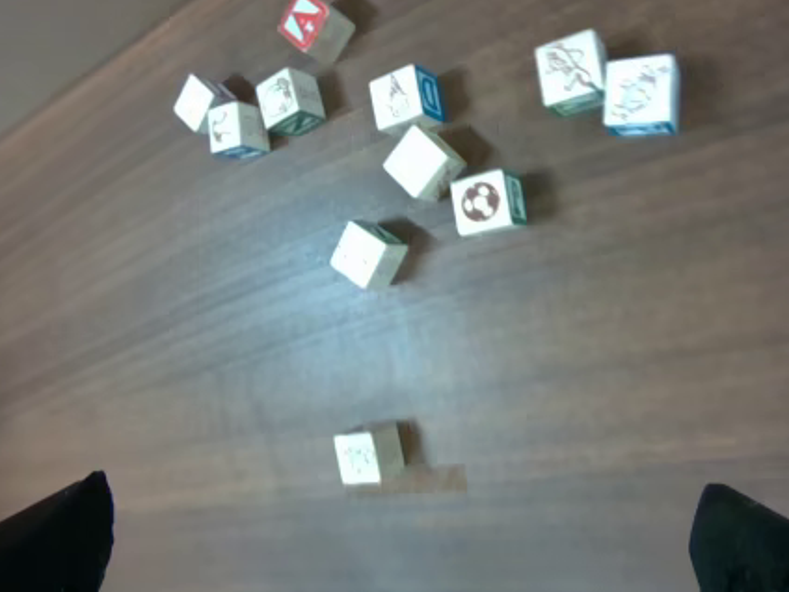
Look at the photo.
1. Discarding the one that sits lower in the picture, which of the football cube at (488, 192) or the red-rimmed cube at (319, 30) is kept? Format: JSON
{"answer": "the red-rimmed cube"}
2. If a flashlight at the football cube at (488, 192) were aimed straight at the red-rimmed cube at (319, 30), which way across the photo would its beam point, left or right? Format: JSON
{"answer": "left"}
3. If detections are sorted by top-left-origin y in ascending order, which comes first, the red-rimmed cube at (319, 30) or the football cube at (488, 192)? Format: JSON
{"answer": "the red-rimmed cube"}
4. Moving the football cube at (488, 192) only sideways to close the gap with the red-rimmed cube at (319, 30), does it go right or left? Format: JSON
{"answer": "left"}
